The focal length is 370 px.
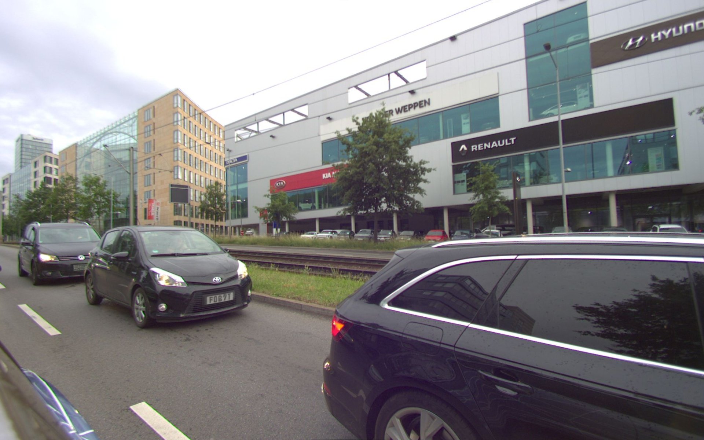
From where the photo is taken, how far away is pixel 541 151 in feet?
103

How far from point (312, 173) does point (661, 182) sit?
115 feet

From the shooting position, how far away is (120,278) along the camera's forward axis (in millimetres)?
5680

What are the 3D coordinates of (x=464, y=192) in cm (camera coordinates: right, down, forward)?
(1386, -299, 4318)

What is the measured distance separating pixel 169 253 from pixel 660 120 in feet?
111

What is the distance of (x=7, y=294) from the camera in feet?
27.5

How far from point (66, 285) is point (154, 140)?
7626 centimetres

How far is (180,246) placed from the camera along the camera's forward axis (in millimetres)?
7084

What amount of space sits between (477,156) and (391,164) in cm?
1163

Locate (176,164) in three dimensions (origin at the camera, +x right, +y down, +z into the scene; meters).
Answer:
(-32.80, -10.18, 70.52)

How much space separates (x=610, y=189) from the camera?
28.3 meters

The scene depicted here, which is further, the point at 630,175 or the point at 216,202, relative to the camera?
the point at 216,202

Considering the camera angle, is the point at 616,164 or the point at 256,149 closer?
the point at 616,164

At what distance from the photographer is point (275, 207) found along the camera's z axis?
36582 mm

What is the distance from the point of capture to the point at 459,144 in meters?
35.9

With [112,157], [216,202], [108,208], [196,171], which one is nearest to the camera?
[112,157]

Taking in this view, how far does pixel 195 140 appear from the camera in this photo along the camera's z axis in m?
78.8

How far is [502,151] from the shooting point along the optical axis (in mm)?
33310

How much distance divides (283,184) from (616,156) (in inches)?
1501

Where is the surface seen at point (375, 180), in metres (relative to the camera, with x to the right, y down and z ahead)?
(2.22, -2.85, 27.86)

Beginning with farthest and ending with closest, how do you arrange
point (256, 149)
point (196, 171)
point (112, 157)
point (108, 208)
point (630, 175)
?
point (196, 171), point (108, 208), point (256, 149), point (630, 175), point (112, 157)

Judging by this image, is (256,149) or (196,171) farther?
(196,171)

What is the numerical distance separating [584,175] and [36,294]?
35986mm
